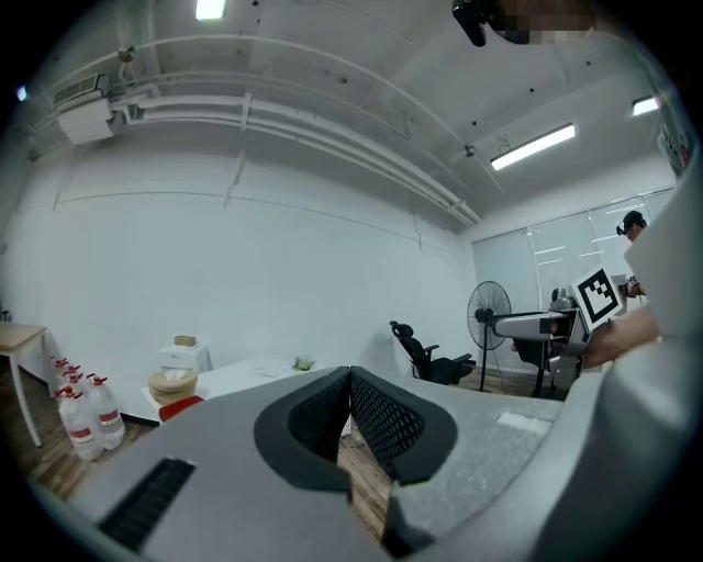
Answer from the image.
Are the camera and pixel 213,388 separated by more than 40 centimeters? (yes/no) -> Yes.
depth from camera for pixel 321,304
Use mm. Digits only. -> 1638
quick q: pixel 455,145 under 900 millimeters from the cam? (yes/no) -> No.
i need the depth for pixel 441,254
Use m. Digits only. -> 2.897
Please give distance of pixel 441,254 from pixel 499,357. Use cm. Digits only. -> 231.5
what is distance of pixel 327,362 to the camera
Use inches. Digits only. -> 62.4
